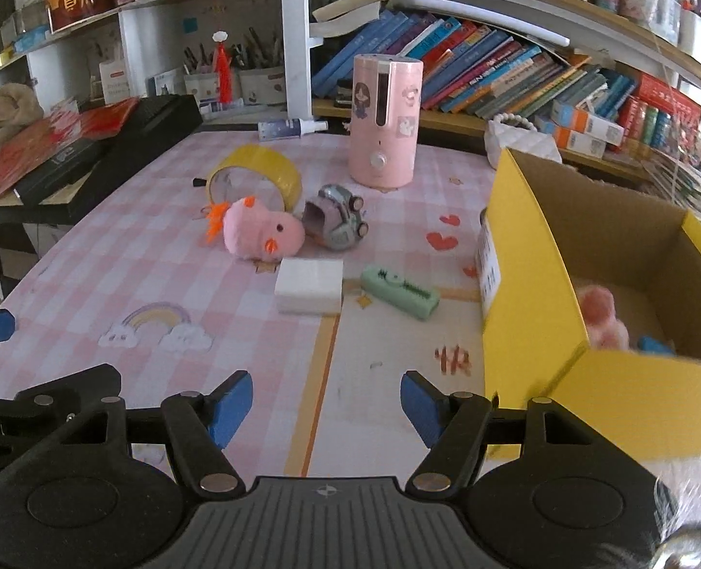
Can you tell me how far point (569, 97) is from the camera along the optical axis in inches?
20.77

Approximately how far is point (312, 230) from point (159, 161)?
36.7 centimetres

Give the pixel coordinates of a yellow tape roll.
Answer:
(260, 176)

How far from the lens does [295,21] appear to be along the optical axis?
46.2 cm

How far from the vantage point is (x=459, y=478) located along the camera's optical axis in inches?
2.29

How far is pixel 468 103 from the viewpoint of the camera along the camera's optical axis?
59.1cm

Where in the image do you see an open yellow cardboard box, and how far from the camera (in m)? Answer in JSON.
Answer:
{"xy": [532, 270], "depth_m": 0.189}

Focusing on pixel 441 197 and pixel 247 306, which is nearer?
pixel 247 306

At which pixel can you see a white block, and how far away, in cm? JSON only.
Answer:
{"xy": [309, 285], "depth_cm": 27.0}

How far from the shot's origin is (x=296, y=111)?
1.878 feet

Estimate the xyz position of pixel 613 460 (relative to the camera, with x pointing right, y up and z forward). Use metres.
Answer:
(0.055, -0.035, 0.053)

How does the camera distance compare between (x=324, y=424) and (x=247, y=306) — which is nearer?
(x=324, y=424)

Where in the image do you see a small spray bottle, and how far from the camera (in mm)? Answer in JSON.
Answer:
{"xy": [292, 128], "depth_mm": 552}

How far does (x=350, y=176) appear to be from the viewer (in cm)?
46.1

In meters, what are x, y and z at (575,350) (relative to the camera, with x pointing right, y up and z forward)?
(0.091, -0.026, 0.123)

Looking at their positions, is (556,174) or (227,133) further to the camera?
(227,133)

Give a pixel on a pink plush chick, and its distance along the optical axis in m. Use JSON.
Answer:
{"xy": [262, 234], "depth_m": 0.302}

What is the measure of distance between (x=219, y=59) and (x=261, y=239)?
1.427 feet

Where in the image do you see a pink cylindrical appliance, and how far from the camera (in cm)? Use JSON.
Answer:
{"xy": [386, 125], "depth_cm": 38.2}

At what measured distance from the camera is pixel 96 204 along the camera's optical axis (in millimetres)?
416

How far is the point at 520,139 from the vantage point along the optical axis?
0.495 meters

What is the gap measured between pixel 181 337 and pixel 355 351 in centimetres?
13.4

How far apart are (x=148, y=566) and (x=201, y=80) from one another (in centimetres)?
88.4
